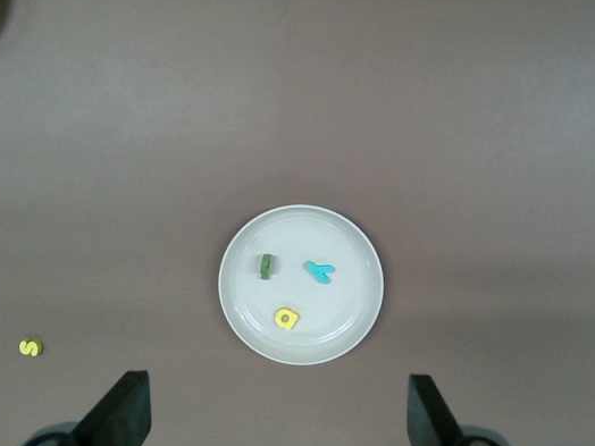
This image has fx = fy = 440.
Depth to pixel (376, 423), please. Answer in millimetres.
571 mm
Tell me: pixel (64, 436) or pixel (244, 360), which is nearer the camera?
Pixel (64, 436)
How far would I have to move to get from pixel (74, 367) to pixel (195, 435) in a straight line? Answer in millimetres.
186 mm
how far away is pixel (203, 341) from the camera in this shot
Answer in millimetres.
573 mm
